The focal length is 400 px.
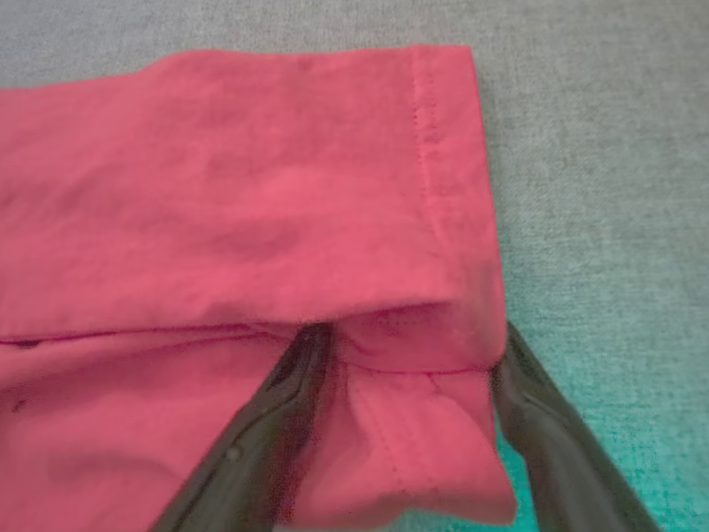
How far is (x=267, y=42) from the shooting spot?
0.151 m

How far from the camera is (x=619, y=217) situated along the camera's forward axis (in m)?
0.098

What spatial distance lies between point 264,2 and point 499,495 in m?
0.180

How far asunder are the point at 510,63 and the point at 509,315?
8.1cm

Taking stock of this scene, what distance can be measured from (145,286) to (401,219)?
0.208 ft

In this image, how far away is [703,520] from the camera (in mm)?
70

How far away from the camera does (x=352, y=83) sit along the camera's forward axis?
12.0 cm

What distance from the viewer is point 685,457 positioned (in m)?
0.076

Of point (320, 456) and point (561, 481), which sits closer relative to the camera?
point (561, 481)

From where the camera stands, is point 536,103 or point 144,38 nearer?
point 536,103

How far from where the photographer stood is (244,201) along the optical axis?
0.105 meters

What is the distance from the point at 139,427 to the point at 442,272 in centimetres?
8.0

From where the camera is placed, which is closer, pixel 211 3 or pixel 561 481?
pixel 561 481

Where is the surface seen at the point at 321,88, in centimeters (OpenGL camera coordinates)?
(-0.9, 5.0, -12.0)

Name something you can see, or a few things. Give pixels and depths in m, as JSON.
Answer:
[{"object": "jersey", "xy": [203, 201], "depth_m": 0.106}]

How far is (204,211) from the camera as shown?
0.104 metres

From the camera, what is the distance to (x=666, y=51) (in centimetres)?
11.5

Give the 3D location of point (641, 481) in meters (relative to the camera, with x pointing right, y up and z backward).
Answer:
(0.062, -0.047, -0.076)
